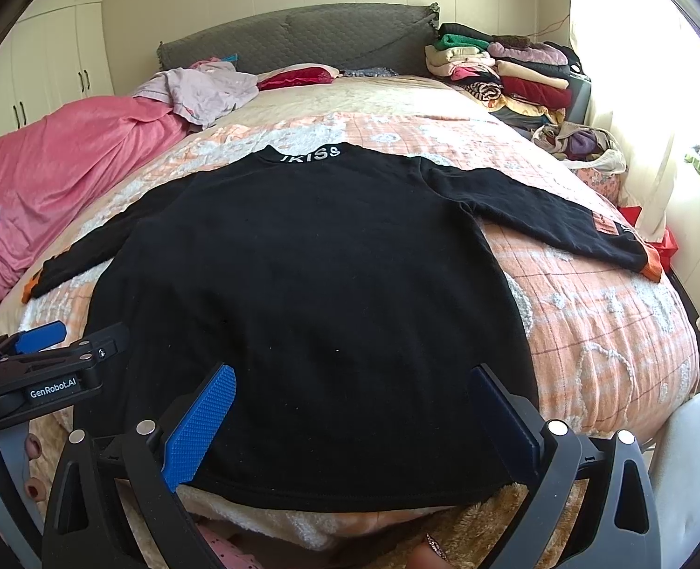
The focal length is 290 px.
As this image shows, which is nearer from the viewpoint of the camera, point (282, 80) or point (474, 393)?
point (474, 393)

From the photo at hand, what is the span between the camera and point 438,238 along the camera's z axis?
0.856 ft

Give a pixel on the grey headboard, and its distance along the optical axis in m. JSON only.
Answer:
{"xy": [308, 42], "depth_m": 1.445}

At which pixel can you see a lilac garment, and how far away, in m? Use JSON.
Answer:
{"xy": [200, 93], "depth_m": 0.804}

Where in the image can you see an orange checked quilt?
(611, 336)

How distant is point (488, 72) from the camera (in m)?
1.16

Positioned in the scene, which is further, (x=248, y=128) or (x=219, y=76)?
(x=219, y=76)

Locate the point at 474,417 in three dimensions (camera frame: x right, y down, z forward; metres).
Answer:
(0.084, 0.090, 0.165)

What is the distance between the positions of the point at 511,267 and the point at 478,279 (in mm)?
48

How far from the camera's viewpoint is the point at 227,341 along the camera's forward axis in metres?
0.20

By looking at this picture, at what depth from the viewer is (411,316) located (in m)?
0.21

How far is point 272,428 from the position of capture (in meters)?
0.17

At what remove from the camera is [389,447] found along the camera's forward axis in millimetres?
159

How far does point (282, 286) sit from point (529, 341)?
0.668 ft

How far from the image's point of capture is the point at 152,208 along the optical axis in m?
0.34

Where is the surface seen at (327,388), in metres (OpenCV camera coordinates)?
(-0.015, 0.068, 0.179)

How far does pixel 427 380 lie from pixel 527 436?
0.12 meters

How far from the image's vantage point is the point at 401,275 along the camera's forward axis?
23.4 cm

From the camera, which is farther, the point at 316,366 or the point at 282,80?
the point at 282,80

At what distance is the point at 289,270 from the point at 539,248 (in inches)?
10.09
